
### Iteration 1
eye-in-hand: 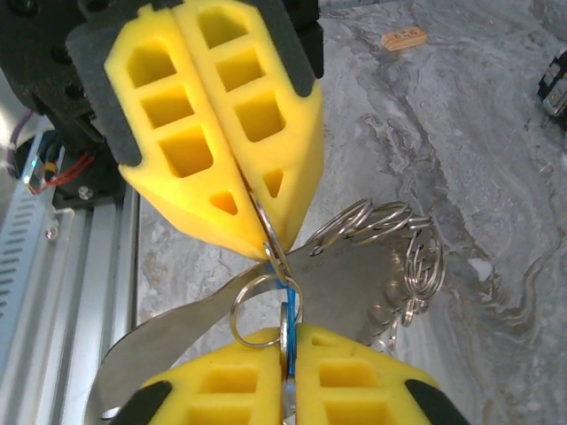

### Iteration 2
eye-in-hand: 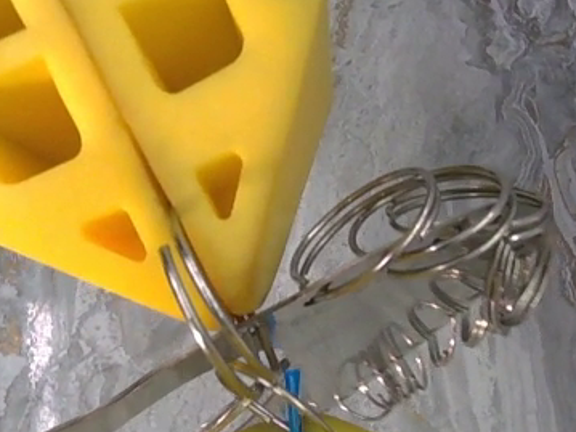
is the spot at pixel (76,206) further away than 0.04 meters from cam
Yes
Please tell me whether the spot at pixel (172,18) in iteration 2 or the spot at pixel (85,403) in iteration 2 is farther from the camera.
The spot at pixel (85,403) in iteration 2
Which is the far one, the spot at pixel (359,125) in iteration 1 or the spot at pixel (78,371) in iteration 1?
The spot at pixel (359,125) in iteration 1
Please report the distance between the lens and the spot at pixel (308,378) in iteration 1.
0.065 meters
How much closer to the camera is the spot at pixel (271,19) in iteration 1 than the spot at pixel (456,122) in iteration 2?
0.230 meters
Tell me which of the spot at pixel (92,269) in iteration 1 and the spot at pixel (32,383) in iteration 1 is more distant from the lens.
The spot at pixel (92,269) in iteration 1
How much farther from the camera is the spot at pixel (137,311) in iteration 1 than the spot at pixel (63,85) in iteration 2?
0.222 meters
